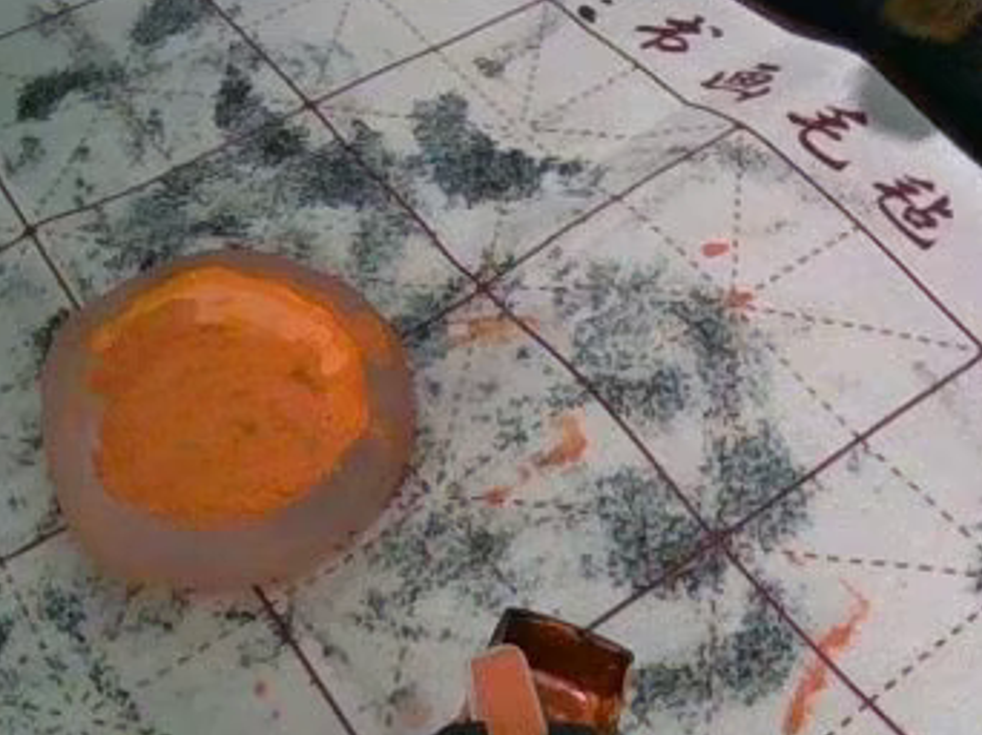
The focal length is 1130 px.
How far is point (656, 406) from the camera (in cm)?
29.4
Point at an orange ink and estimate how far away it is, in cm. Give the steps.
Location: (231, 380)
Edges: (99, 396), (366, 396)
Size in the image = 366 - 99 = 267 px
Actual size ≈ 6.9 cm
Depth = focal length * actual size / size in the image = 1130 * 6.9 / 267 = 29.2 cm
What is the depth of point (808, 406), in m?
0.295
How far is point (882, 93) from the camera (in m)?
0.354
